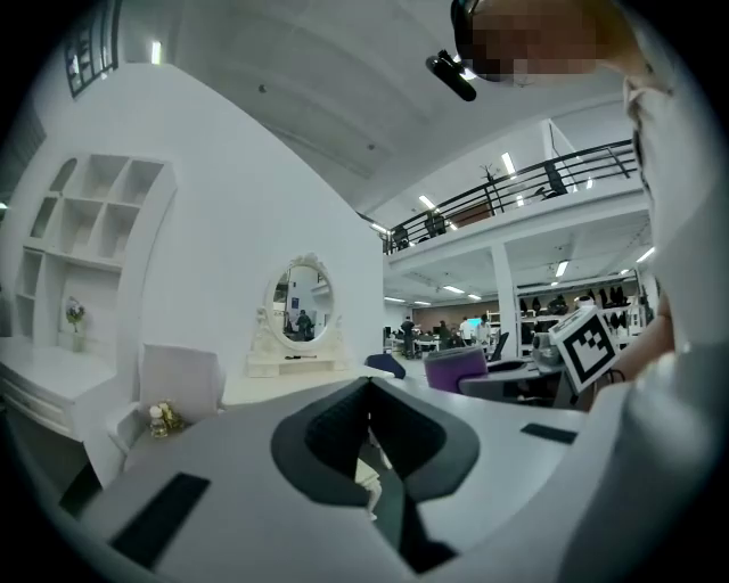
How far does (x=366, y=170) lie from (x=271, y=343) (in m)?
5.118

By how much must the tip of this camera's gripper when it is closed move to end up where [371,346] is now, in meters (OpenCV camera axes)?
(0.061, 0.453, 1.433)

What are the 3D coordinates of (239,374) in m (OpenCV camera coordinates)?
(-0.742, 0.489, 0.834)

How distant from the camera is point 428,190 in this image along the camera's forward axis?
4.334m

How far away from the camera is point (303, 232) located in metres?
1.272

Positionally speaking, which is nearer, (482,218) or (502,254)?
(502,254)

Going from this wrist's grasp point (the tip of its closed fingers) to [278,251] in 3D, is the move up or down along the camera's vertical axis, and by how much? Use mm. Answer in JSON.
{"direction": "up", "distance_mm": 346}

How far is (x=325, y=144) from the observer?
364.4 centimetres

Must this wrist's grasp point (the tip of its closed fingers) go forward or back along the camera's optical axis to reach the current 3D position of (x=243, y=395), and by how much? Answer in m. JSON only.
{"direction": "forward", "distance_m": 0.459}

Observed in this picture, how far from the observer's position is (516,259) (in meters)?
2.860

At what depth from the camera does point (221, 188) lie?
0.889 m

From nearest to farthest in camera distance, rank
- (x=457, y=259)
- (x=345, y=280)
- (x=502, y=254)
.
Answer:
(x=345, y=280)
(x=502, y=254)
(x=457, y=259)

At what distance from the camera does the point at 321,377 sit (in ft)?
3.179

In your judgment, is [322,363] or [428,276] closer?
[322,363]

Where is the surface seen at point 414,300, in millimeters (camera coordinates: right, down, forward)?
(1759, 283, 5950)

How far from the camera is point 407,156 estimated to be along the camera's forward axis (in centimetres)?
365.5

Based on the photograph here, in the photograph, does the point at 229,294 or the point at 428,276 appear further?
the point at 428,276

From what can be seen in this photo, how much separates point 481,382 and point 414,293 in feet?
19.011

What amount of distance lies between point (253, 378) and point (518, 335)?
316.2cm

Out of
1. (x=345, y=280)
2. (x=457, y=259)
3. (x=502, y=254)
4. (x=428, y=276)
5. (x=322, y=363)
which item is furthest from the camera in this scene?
(x=428, y=276)

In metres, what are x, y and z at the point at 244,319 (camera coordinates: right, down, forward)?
(-0.747, 0.170, 0.937)

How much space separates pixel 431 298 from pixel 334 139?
591.1 cm

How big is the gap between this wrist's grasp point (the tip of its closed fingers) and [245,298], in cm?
113.9

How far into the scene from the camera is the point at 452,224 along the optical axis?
318.8cm

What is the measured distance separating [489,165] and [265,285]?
5.181 meters

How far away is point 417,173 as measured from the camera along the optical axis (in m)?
3.876

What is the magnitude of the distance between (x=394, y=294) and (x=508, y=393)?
558.0 cm
